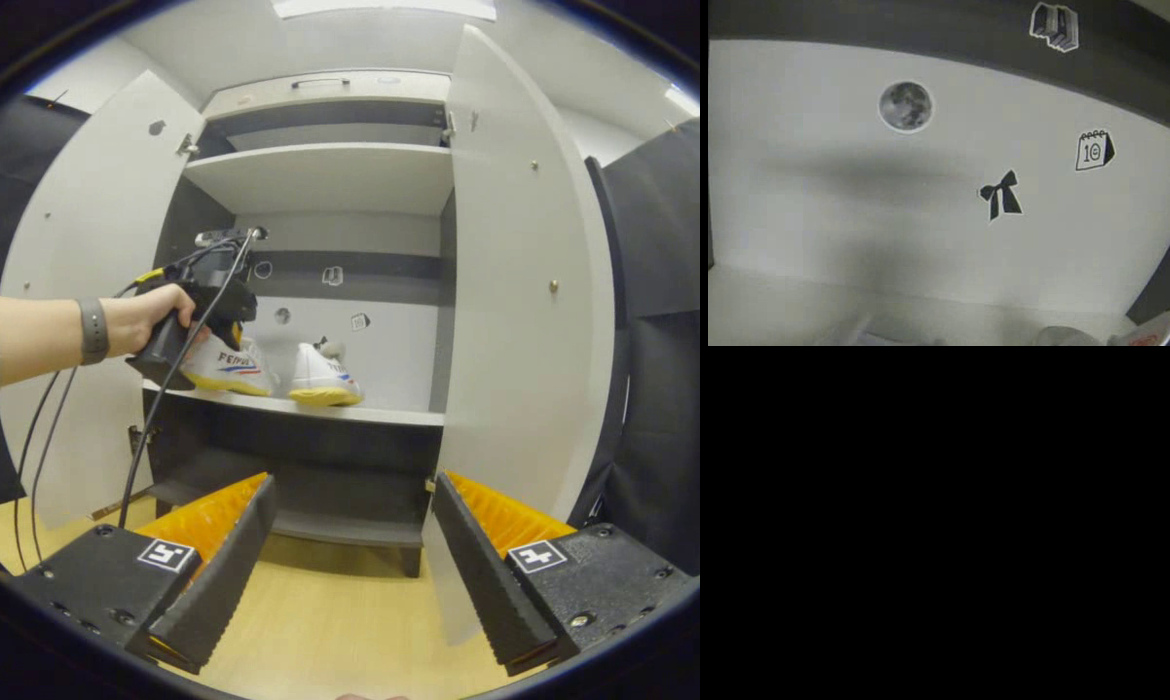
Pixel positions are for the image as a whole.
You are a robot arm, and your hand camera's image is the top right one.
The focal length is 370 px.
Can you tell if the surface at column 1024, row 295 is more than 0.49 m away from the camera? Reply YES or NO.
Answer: NO.
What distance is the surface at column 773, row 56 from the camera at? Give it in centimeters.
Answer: Roughly 23.5 cm.
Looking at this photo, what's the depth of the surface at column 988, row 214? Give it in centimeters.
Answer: That's 31.3 cm.
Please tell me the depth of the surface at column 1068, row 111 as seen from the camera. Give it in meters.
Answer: About 0.284 m.
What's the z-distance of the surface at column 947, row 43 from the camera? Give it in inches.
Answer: It's 9.9 in away.
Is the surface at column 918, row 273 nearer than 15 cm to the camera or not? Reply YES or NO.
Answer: NO.
